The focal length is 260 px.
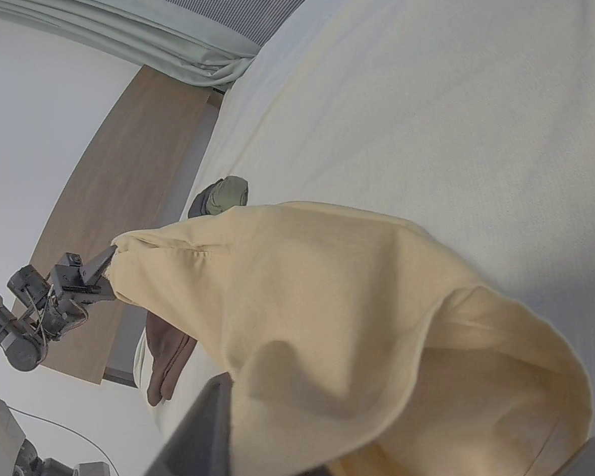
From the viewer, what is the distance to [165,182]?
0.983 m

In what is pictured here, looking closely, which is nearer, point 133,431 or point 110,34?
point 133,431

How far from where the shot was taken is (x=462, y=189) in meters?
0.179

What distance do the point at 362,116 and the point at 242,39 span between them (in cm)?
110.5

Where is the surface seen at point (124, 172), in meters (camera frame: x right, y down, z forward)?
(-0.685, -0.272, 0.888)

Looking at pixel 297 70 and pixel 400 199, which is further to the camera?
pixel 297 70

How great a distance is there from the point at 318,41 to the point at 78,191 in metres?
0.961

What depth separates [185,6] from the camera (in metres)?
0.911

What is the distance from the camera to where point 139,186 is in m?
0.915

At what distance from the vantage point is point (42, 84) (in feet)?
2.377

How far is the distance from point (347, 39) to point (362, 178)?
1.013ft

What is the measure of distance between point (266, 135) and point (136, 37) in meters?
1.018

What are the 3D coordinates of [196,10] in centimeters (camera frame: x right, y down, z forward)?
(-41.4, -109.1, 94.2)

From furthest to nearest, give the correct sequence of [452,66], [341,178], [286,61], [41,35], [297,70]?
[41,35] → [286,61] → [297,70] → [341,178] → [452,66]

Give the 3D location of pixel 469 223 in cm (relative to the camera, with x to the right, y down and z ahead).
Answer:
(11.7, -0.9, 16.7)

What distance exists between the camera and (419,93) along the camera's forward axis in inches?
9.32

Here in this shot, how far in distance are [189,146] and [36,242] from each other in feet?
2.498

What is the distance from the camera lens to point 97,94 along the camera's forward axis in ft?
2.890

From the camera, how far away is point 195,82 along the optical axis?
1.093 m

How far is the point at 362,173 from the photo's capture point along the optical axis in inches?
10.66

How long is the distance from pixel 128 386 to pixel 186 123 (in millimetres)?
1151

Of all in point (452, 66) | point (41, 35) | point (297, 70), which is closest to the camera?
point (452, 66)

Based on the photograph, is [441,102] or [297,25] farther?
[297,25]
